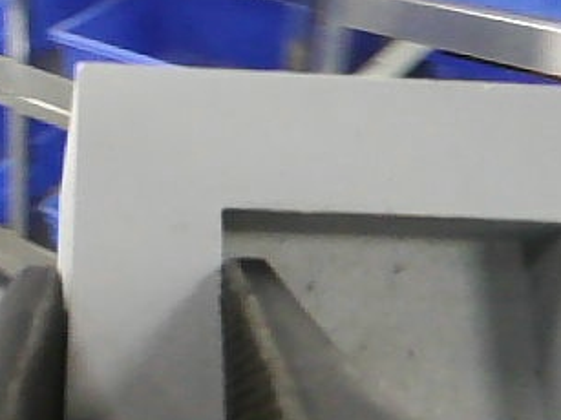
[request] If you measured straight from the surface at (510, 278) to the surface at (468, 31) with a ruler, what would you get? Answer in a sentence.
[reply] The direct distance between the surface at (510, 278) and the surface at (468, 31) works out to 1.15 m.
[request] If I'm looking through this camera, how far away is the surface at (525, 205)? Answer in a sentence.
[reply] In camera coordinates, the surface at (525, 205) has a depth of 0.15 m.
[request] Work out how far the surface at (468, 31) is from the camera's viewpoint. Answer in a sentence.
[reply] From where the picture was taken, the surface at (468, 31) is about 1.25 m away.
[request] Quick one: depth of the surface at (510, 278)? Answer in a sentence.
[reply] Relative to the camera, the surface at (510, 278) sits at a depth of 0.15 m.
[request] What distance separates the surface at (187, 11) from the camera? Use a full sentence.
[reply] The distance from the camera to the surface at (187, 11) comes out to 1.90 m.
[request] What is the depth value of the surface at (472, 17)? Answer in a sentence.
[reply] Looking through the camera, the surface at (472, 17) is about 1.24 m away.
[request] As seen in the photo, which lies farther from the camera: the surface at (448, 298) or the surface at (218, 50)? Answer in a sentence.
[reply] When the surface at (448, 298) and the surface at (218, 50) are compared by camera distance, the farther is the surface at (218, 50).
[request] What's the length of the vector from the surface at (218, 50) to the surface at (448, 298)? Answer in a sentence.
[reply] The surface at (218, 50) and the surface at (448, 298) sit about 1.78 m from each other.
